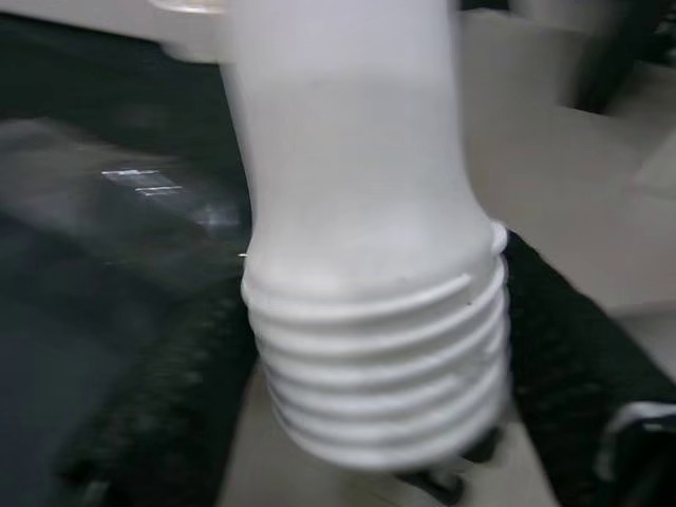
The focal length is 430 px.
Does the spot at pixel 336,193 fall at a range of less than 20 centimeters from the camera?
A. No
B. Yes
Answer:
B
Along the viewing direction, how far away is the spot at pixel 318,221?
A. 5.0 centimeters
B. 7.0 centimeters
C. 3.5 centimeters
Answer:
B
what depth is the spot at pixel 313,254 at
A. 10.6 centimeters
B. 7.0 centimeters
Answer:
B
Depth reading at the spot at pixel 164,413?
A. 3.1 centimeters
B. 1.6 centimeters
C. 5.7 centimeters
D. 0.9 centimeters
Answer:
C
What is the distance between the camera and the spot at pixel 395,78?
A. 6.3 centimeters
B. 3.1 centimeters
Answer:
A
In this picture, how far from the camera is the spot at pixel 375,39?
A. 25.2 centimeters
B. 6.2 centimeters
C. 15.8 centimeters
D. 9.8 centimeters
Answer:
B
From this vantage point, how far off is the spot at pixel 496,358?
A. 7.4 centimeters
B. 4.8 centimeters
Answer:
A
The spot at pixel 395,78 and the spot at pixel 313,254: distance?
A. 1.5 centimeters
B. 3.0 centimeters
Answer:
B
